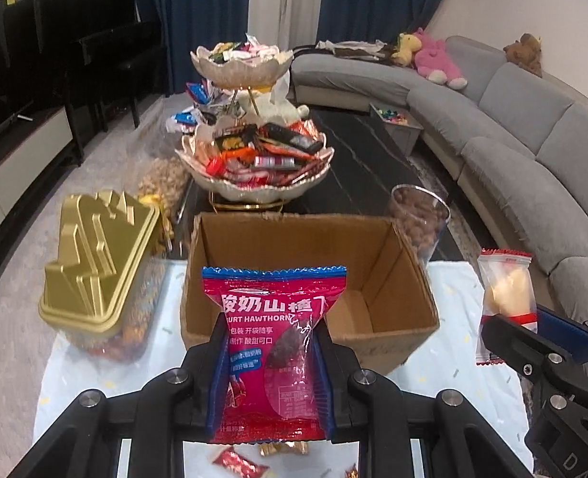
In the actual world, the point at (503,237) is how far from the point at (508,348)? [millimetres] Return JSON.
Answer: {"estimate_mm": 1130}
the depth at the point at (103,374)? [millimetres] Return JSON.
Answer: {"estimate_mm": 297}
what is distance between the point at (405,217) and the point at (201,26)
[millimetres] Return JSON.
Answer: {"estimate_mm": 2399}
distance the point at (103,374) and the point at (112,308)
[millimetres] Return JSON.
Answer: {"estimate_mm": 124}
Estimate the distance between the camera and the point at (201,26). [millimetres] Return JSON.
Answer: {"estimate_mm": 1836}
